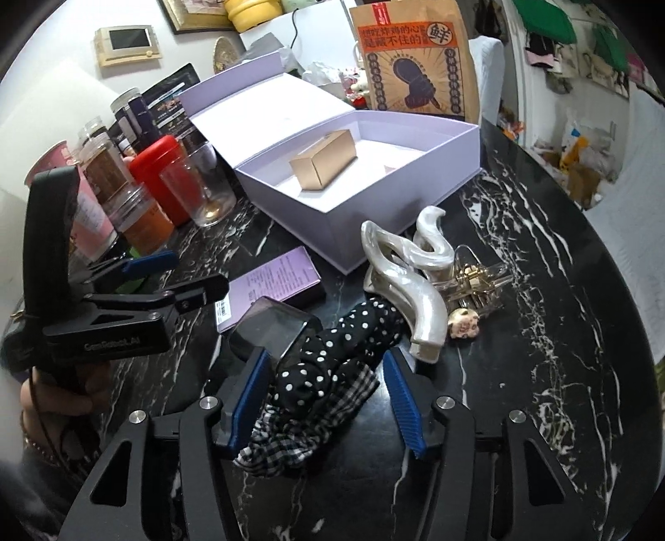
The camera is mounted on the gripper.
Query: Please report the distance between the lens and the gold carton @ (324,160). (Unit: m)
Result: 0.284 m
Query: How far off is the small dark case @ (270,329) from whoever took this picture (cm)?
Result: 14.3 cm
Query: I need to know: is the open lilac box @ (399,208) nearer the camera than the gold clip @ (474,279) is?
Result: no
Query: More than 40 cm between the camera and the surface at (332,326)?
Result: no
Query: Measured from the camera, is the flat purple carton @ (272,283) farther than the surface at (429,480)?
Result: yes
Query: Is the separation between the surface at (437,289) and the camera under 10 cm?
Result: no
